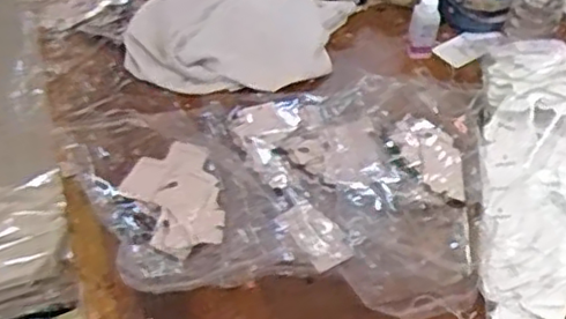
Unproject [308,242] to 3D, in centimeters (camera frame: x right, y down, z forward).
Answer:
(3.2, 10.1, 91.8)

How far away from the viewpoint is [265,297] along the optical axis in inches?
34.47

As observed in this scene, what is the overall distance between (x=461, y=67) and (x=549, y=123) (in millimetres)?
258

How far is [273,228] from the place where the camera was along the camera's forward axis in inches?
36.29

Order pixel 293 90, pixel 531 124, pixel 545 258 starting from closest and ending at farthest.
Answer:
pixel 545 258, pixel 531 124, pixel 293 90

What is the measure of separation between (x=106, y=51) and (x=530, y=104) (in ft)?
2.086

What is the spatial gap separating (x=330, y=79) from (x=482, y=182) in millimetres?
311

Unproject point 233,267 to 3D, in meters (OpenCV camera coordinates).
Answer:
(-0.055, 0.121, 0.837)

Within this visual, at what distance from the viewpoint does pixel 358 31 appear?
49.79 inches

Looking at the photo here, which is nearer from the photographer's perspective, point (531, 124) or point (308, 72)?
point (531, 124)

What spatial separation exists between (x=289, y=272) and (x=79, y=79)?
17.89 inches

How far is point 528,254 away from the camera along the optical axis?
0.889 metres

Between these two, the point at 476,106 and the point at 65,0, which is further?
the point at 65,0

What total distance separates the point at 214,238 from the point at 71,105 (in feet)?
1.082

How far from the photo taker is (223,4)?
1.212 meters

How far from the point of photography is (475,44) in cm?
126.7

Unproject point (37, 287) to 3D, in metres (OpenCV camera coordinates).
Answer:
(-0.485, 0.252, 1.475)

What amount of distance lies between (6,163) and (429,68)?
1288 millimetres

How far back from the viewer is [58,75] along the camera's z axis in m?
1.109

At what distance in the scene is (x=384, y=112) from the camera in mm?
1105

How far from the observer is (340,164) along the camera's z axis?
101.4 cm

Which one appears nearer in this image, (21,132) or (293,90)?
(293,90)

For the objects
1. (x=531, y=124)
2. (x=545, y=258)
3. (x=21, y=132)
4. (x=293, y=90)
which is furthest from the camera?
(x=21, y=132)
